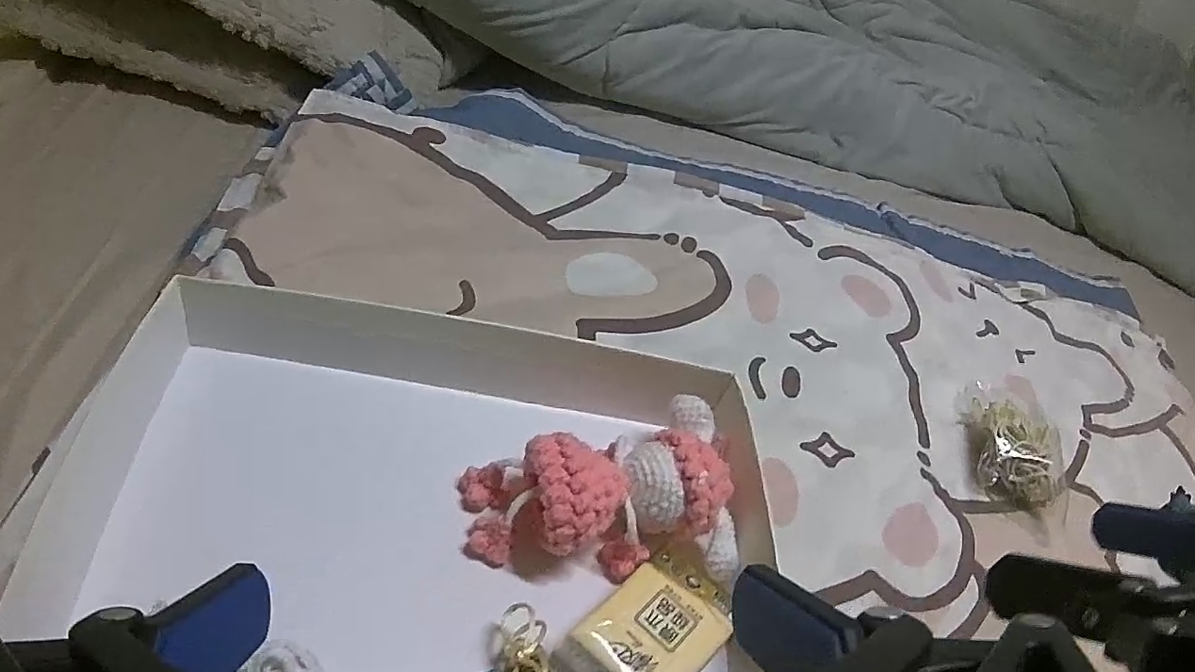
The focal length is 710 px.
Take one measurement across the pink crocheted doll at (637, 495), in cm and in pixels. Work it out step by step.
Physical span ≈ 12.8 cm
Opposite edges: (468, 511), (731, 487)
Span in pixels = √((731 − 468)² + (511 − 487)²) = 264 px
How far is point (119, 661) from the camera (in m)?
0.079
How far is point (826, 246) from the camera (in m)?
0.532
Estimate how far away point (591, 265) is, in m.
0.487
